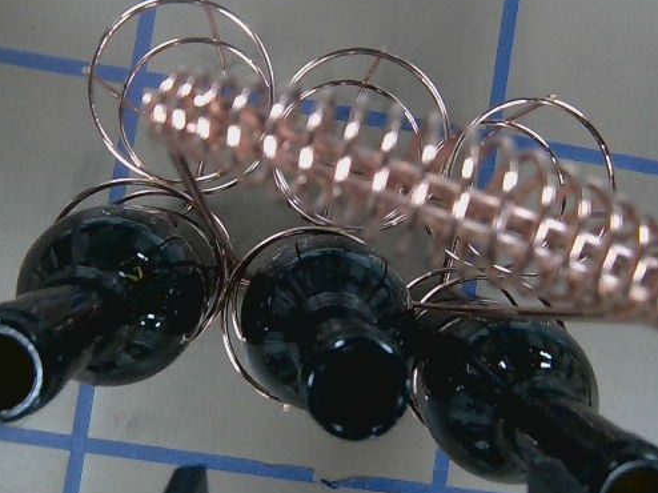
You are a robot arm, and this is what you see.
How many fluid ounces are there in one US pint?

16 US fluid ounces

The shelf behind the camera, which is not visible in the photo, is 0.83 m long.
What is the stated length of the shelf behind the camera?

The shelf is stated to be 0.83 m long.

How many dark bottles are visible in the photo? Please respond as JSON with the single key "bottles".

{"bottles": 3}

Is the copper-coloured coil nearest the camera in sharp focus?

No, the copper-coloured coil appears noticeably blurred.

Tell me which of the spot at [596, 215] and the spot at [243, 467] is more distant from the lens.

The spot at [243, 467]

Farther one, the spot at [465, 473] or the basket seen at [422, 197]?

The spot at [465, 473]

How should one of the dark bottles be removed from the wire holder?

It should be grasped gently but securely and lifted straight out of its ring, without knocking it against the neighbouring bottles.

